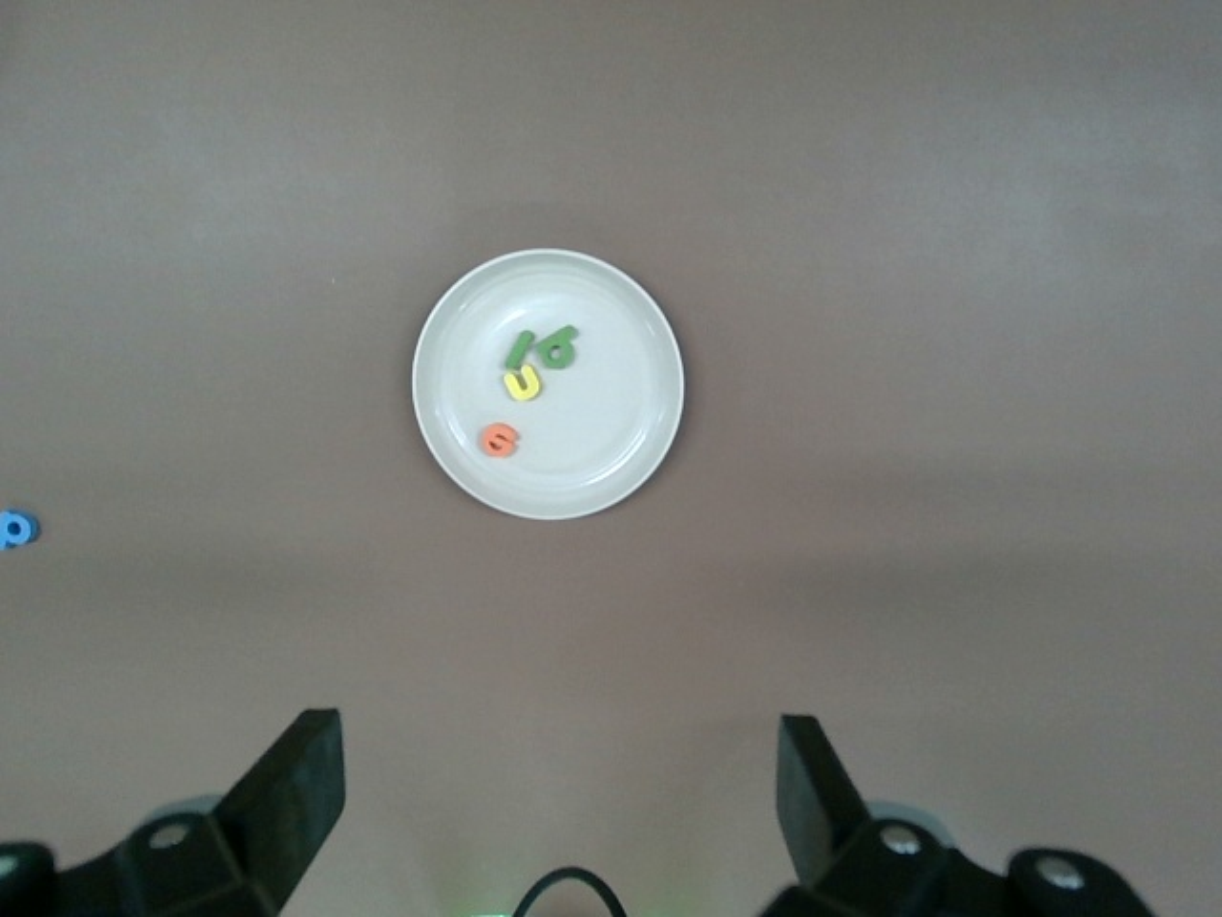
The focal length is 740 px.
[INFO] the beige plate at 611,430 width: 0.199 m
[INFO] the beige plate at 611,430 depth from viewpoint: 0.570 m
